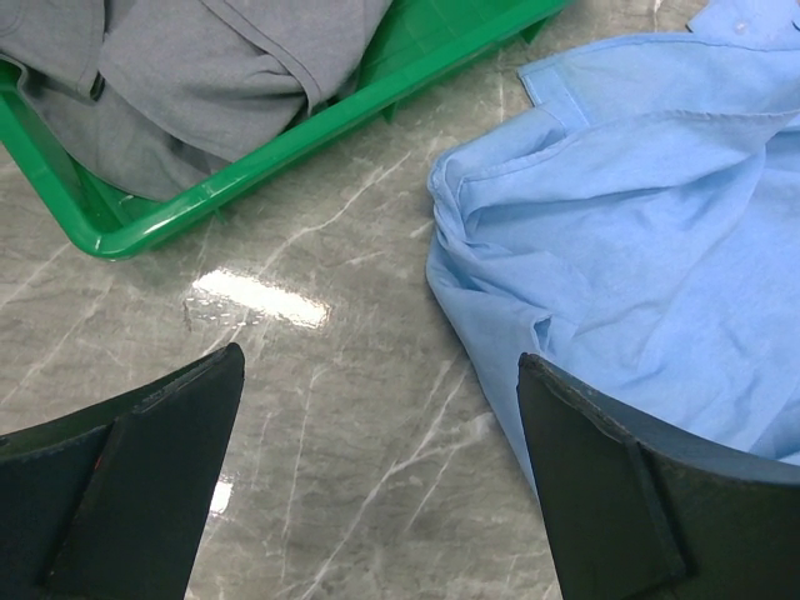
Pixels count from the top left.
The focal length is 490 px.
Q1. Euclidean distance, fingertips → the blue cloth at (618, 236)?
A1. 0.231 m

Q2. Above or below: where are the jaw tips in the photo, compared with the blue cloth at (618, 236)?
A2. below

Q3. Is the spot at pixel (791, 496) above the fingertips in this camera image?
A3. no

